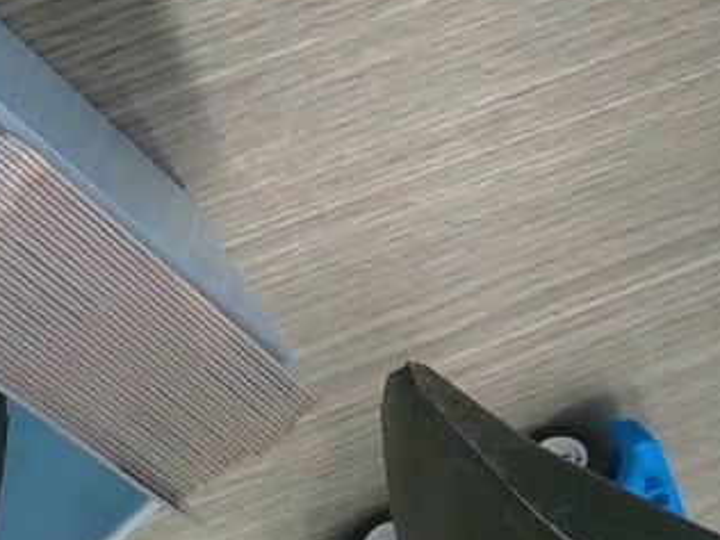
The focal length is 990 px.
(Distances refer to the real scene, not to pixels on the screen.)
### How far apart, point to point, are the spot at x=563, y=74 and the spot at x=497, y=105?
roughly 0.6in

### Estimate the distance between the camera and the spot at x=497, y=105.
Depth: 8.8in.

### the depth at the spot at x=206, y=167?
The camera is 8.2in from the spot at x=206, y=167.

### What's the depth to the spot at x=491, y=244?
That's 9.4in.

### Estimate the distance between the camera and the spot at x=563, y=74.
Approximately 8.8in.

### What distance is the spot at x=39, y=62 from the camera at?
About 6.8in.

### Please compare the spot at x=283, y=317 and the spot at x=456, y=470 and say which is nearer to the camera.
The spot at x=456, y=470 is nearer the lens.

